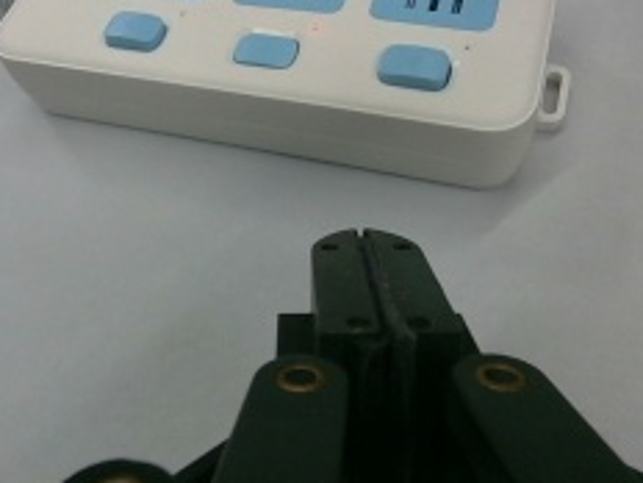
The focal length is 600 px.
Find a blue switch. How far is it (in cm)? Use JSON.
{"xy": [417, 68], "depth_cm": 15.6}
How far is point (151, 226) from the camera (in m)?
0.184
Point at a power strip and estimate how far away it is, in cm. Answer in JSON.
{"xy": [286, 34], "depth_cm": 17.2}
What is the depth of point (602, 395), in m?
0.144
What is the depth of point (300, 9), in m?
0.175
